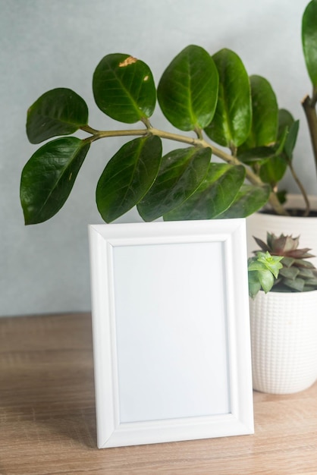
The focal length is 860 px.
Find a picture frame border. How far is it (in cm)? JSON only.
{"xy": [107, 332], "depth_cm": 64.6}
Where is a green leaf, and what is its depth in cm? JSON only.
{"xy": [231, 102], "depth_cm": 79.0}
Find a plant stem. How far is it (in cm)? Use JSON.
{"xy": [193, 143], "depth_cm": 75.6}
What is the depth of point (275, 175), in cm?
89.3
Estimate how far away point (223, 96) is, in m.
0.793
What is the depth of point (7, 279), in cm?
92.6
